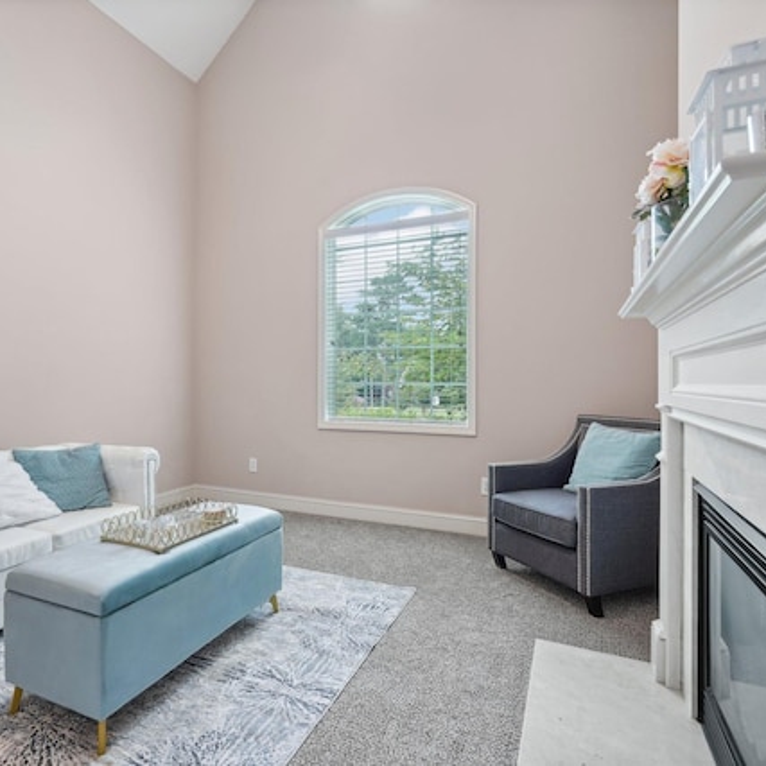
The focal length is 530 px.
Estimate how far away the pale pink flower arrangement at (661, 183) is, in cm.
155.8
